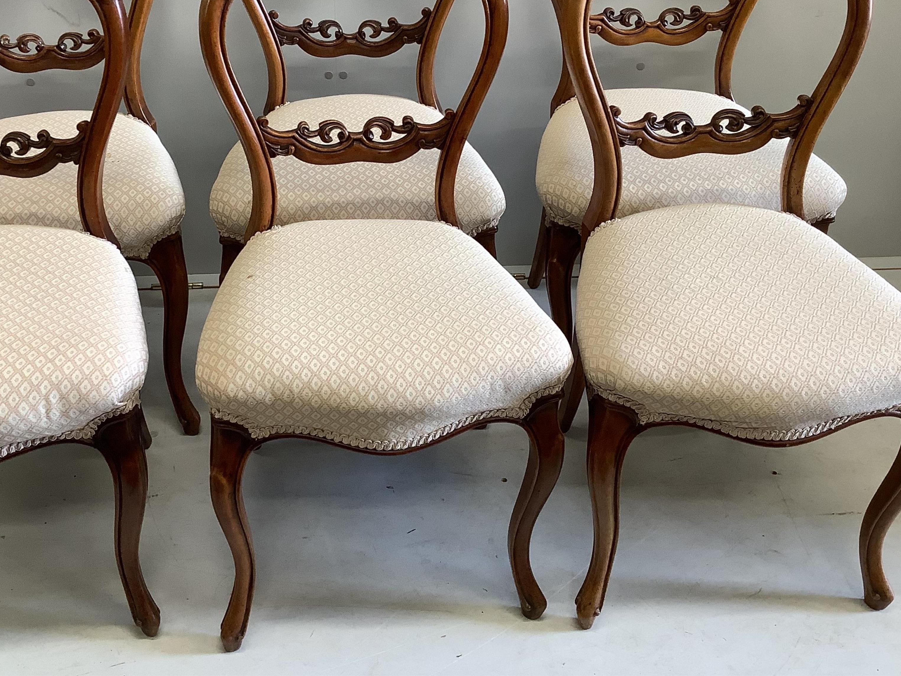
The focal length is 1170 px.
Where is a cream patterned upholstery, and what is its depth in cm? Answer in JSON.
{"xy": [373, 337], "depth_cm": 137.8}
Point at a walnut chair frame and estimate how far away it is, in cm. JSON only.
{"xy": [350, 150], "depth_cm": 158.1}
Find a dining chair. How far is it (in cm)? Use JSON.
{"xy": [371, 277], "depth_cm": 147.9}
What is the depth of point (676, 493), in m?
1.748
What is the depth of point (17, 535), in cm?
169.1
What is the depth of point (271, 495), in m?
1.761
